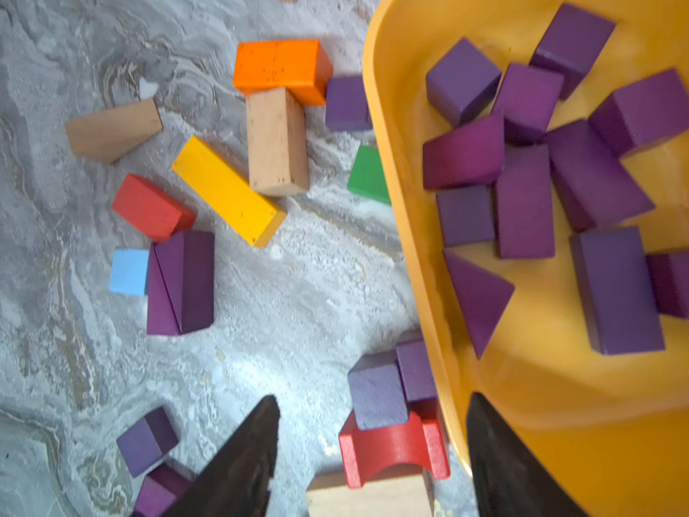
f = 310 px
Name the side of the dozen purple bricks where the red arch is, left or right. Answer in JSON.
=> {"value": "left"}
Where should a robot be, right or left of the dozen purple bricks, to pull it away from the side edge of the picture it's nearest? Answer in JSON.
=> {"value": "left"}
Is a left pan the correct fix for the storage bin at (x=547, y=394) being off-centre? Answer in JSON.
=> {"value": "no"}
